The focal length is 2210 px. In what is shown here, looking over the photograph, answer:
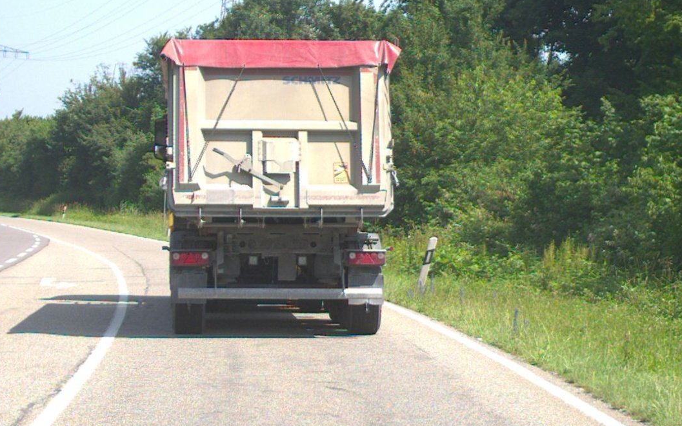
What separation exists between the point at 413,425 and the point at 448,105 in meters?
53.0

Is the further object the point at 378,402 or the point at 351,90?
the point at 351,90

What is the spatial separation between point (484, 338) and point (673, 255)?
14240mm

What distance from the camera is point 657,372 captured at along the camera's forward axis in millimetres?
18776

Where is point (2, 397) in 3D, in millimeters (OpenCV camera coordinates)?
(-2592, 1405, 16902)

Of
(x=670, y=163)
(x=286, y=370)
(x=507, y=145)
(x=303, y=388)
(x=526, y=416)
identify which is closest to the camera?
(x=526, y=416)

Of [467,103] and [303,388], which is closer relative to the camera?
[303,388]

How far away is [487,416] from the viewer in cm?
1590

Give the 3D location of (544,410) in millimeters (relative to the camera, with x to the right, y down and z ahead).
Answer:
(1524, 1470, 16518)

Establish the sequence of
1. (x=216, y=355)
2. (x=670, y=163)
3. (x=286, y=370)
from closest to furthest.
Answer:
(x=286, y=370) < (x=216, y=355) < (x=670, y=163)

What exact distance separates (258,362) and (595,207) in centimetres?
2611

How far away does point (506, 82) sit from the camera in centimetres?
6395

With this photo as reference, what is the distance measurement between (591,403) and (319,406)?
7.27 feet

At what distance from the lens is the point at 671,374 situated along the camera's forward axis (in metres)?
18.7

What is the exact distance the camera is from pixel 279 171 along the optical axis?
2406 centimetres

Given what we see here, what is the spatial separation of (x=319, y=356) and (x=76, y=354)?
2400 millimetres

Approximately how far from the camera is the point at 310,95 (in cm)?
2448

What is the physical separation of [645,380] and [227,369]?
4046 millimetres

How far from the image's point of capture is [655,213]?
41420mm

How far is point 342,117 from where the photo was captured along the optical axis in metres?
24.4

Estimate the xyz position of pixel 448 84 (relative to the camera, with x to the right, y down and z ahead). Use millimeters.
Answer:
(3516, -4187, 72530)

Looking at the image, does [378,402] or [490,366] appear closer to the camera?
[378,402]

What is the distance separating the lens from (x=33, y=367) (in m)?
19.8
